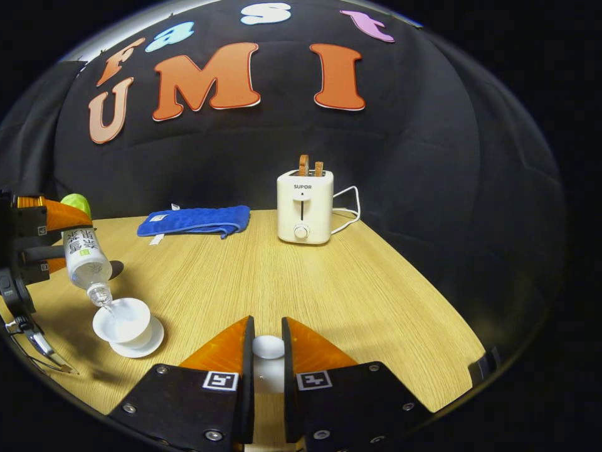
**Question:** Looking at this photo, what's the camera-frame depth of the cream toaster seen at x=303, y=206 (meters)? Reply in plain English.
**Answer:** That's 0.423 m.

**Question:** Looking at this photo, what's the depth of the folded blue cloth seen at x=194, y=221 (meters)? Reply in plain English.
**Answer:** That's 0.510 m.

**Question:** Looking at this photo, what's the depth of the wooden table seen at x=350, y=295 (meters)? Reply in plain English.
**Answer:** That's 0.291 m.

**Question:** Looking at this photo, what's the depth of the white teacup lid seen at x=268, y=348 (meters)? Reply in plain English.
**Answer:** That's 0.107 m.

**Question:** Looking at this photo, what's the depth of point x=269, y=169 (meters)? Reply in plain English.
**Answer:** That's 0.614 m.

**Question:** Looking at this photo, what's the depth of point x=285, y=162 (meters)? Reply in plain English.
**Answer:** That's 0.607 m.

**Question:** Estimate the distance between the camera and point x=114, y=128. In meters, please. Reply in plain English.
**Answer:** Point x=114, y=128 sits about 0.414 m away.

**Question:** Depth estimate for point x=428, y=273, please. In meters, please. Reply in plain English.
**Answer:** It's 0.576 m away.

